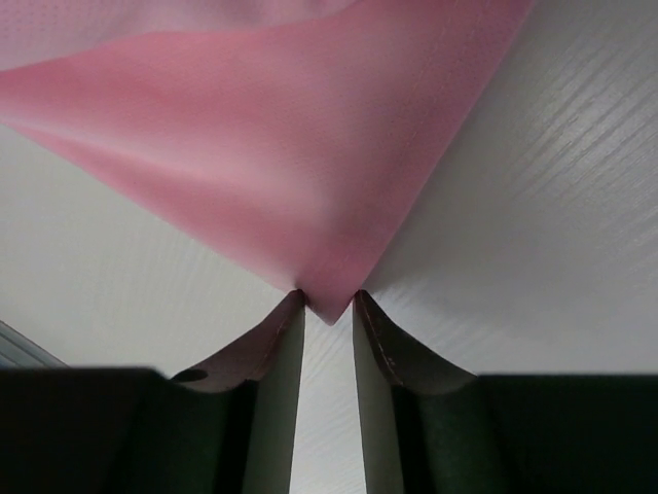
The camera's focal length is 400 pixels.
What is the depth value of pixel 380,83 (centimetres)? Tell me briefly.
=> The depth is 10.8 cm.
Checking: how far is pixel 250,253 from my camera right now (centimetres)? Tell me briefly.
=> It's roughly 15.6 cm from the lens.
What's the depth to pixel 229,321 (centimetres)? Tell me briefly.
=> 18.6 cm or so.
Figure out whether pixel 534,254 or pixel 83,237 is nearer the camera. Tell me briefly.
=> It's pixel 534,254.
Does pixel 378,359 fall at a range of less than 18 cm from the camera? Yes or no?
=> yes
